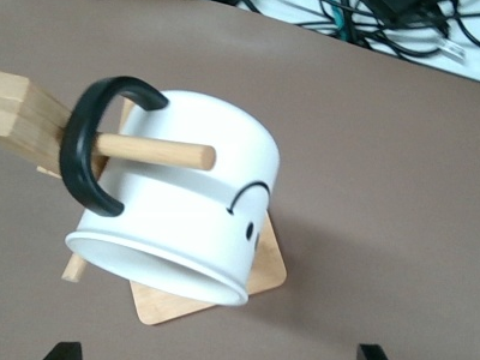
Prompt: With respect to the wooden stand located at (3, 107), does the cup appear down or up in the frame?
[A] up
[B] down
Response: [B] down

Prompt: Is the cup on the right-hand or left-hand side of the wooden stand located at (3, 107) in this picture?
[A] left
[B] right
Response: [B] right

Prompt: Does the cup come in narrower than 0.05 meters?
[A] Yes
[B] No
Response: [B] No

